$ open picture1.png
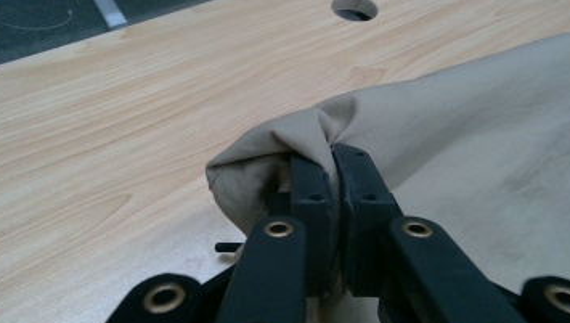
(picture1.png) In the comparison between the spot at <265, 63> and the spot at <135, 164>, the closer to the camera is the spot at <135, 164>.
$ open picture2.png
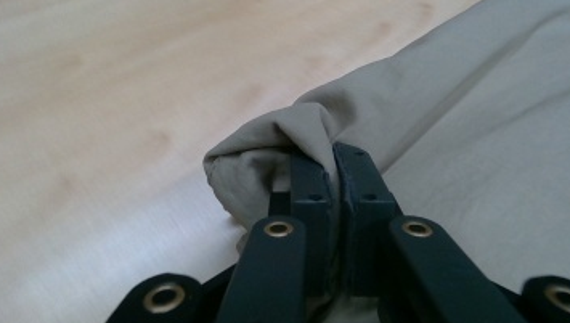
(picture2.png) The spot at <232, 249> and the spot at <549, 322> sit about 4.0 in from each other.
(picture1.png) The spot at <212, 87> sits 11.3 in from the camera.
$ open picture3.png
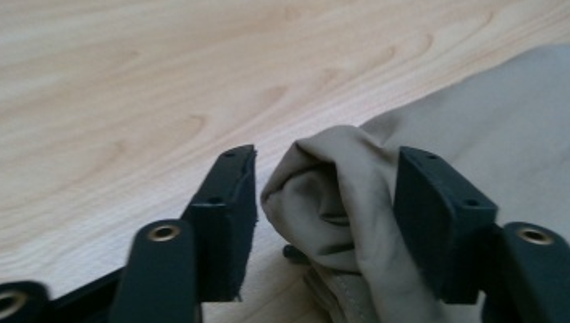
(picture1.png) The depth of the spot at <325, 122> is 4.6 in.
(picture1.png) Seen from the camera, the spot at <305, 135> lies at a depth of 4.1 in.
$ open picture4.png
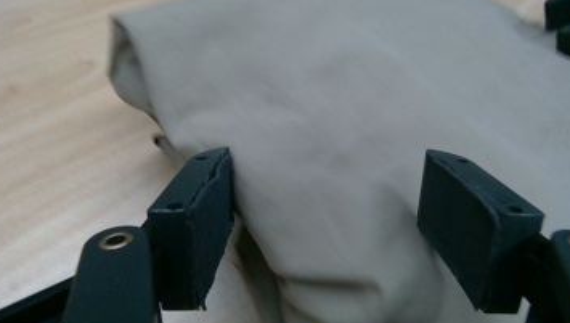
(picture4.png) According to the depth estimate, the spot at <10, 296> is 5.5 in from the camera.
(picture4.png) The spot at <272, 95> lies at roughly 5.7 in from the camera.
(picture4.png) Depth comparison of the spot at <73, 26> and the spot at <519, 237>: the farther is the spot at <73, 26>.
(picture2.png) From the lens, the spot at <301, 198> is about 3.3 in away.
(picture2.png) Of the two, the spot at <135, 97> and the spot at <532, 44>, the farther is the spot at <532, 44>.
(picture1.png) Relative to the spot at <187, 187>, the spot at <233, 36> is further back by 3.8 in.
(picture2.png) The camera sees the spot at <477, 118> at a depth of 6.9 in.
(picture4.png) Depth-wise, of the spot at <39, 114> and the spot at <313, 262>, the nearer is the spot at <313, 262>.
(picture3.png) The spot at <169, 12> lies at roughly 9.2 in from the camera.
